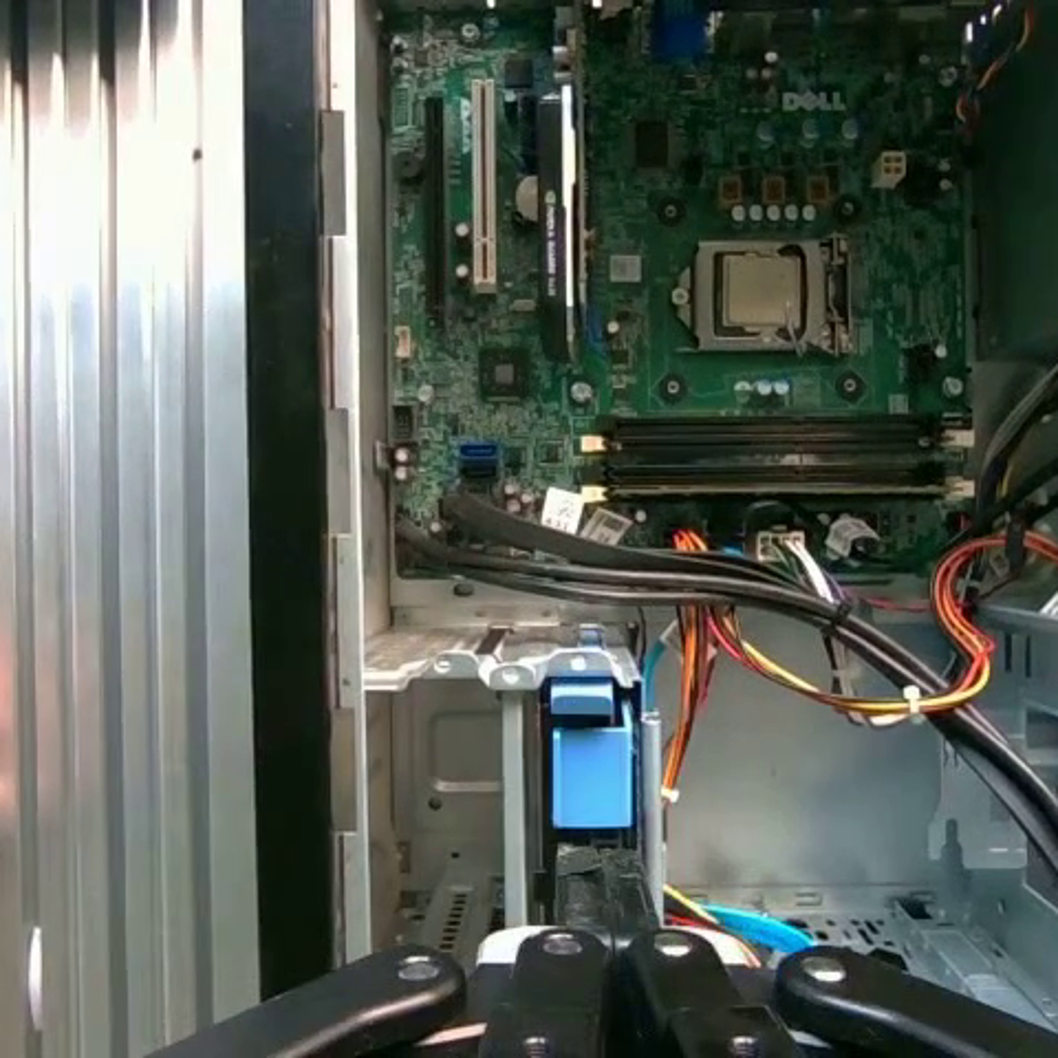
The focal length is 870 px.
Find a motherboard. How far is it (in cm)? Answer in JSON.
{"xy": [677, 243], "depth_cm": 36.9}
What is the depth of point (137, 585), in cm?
39.4
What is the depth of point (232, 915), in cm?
39.4
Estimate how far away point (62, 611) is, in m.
0.394
